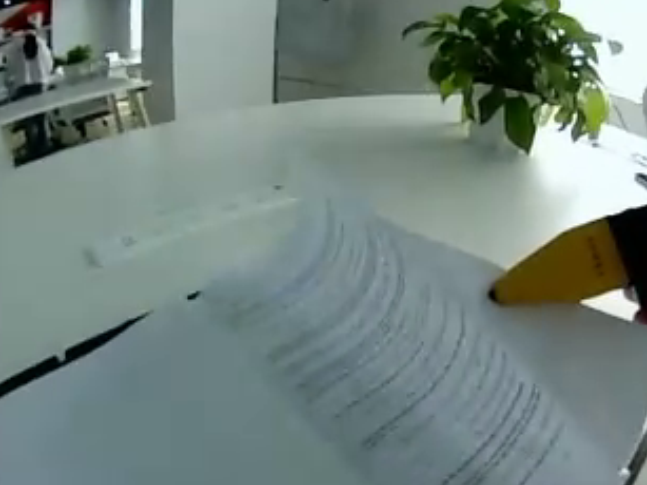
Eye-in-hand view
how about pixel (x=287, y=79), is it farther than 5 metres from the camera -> no
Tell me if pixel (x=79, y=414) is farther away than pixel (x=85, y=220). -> no
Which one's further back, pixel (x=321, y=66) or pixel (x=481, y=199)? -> pixel (x=321, y=66)
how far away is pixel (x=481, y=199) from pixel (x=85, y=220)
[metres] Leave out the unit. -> 0.50
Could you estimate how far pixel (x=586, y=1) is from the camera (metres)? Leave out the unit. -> 1.84
